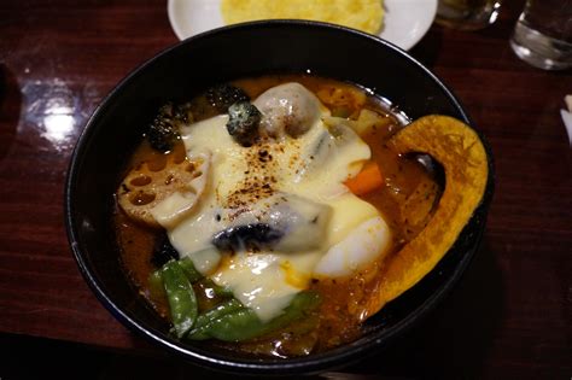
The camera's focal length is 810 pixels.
Question: Guess how far the spot at <108, 74> is from the lens.
Answer: 48.9 cm

Question: what's the real distance the broccoli floret seen at <168, 126> to the melted cheese seen at <285, 175>
Answer: 6.7 cm

Question: Give the depth of the broccoli floret seen at <168, 126> relative to the camera.
Answer: 40.5 cm

Question: Quick check: how far is the green vegetable seen at <252, 323> from the black ceramic bowl seen at <221, 68>?
Answer: 14.5 cm

Question: Estimate the camera's range to the melted cheese.
Answer: 38.2 cm

Question: Give me the range from the camera to the green vegetable seen at <252, 323>.
Answer: 34.6 cm

Question: At what distance from the camera does the black ceramic bowl appear?
Answer: 42.4 cm

Question: What is the Euclidean distance between the spot at <413, 88> and the spot at <280, 138>?
Answer: 6.9 cm

